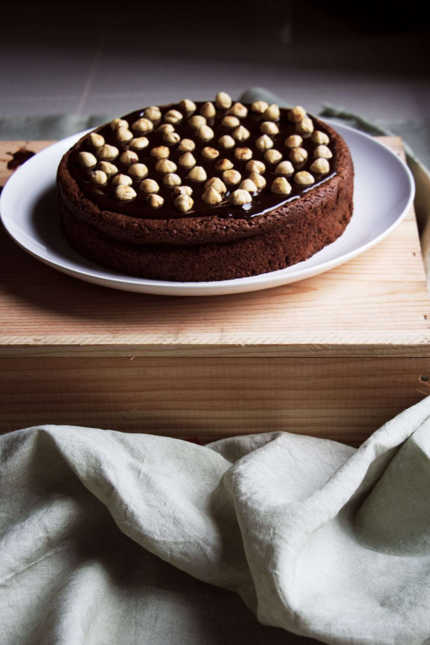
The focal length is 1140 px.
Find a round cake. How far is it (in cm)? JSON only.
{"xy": [207, 190], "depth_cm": 83.5}
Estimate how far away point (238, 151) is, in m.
0.888
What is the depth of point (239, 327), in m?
0.820
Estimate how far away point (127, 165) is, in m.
0.884
